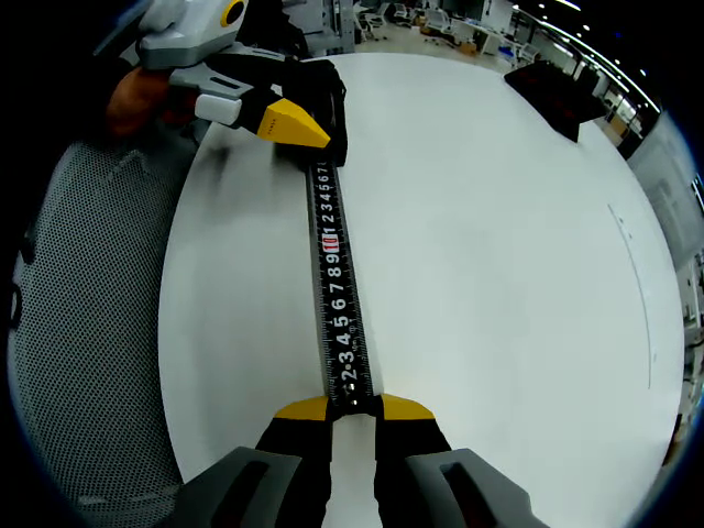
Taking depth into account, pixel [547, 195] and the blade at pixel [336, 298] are 244 mm apart.
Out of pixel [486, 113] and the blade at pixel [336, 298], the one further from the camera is pixel [486, 113].
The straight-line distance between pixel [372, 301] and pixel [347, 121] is 191 mm.
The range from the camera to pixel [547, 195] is 174 mm.
